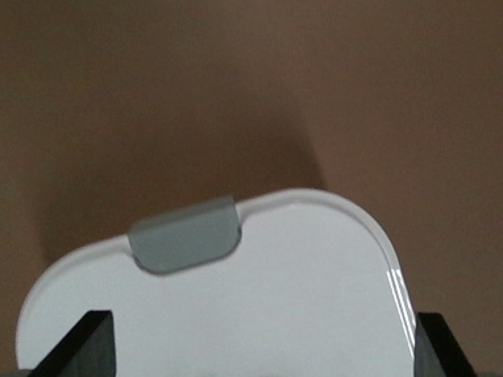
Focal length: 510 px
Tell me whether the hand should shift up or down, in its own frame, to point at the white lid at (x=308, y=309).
down

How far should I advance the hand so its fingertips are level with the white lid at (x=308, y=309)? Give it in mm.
137

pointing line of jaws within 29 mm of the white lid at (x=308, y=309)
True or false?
false

